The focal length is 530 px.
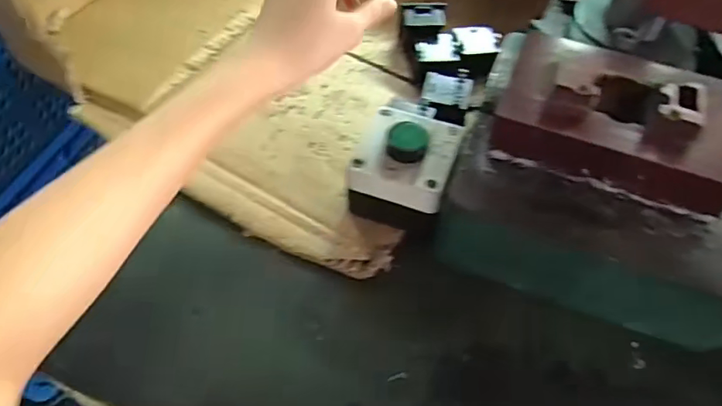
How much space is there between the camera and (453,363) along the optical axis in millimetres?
331

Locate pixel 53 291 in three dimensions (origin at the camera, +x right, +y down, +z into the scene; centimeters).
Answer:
(-14.2, 4.1, 25.0)

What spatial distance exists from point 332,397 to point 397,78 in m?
0.281

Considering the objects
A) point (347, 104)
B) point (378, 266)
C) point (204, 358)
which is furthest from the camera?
point (347, 104)

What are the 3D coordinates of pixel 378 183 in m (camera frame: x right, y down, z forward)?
(0.012, -0.013, 0.360)

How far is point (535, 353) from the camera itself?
0.342 m

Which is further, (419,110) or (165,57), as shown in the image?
(165,57)

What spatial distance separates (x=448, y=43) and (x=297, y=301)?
10.15 inches

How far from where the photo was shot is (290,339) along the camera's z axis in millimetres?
341

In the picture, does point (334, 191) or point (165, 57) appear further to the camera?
point (165, 57)

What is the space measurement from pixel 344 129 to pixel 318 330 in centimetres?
17.0

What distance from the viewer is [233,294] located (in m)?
0.348

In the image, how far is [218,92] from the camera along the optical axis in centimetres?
30.4

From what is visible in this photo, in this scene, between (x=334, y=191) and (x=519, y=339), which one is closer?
(x=519, y=339)

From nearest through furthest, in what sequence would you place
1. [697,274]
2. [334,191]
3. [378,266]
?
[697,274] → [378,266] → [334,191]

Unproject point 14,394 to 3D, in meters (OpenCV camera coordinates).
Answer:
(-0.156, 0.086, 0.245)

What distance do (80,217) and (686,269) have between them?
1.061ft

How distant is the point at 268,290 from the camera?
353mm

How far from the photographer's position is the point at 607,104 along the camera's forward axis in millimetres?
367

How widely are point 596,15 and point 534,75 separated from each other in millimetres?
156

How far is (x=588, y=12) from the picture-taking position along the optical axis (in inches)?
17.45

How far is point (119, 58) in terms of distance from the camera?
45.6 centimetres

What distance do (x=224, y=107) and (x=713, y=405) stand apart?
34.3 centimetres
